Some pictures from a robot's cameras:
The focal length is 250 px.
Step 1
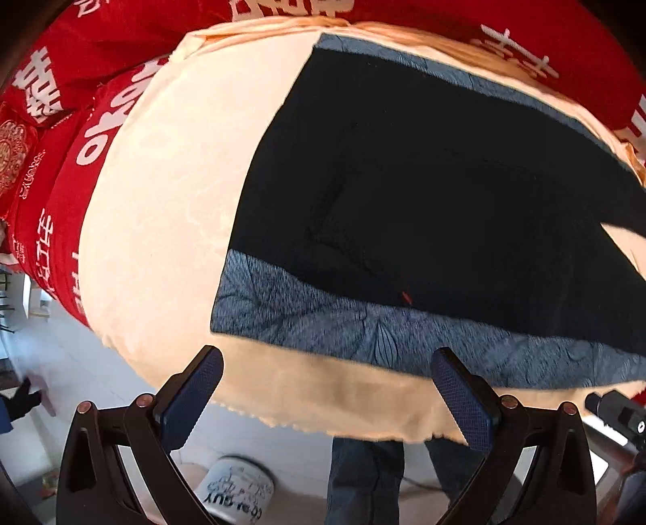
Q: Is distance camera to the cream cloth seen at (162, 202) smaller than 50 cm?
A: yes
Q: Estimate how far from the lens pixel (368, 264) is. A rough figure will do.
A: Roughly 17 cm from the viewpoint.
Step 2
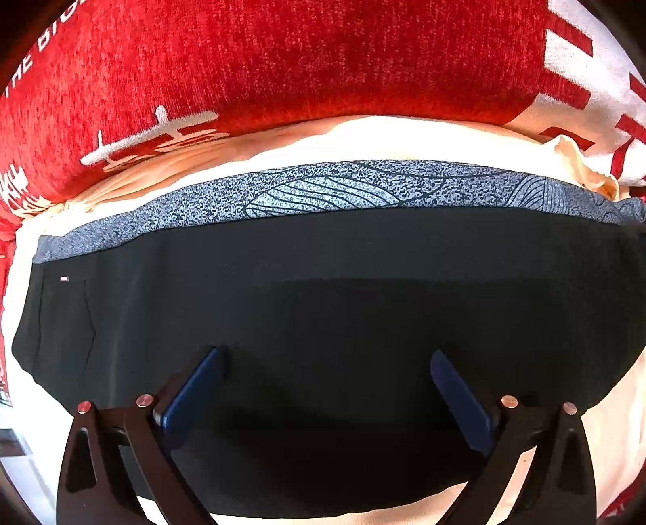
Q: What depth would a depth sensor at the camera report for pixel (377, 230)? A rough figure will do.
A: Depth: 13 cm.
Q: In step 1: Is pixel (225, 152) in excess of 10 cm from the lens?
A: yes
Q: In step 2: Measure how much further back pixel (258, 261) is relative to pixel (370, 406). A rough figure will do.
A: Estimated 4 cm.
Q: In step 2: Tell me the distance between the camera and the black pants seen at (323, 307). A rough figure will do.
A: 12 cm, roughly.
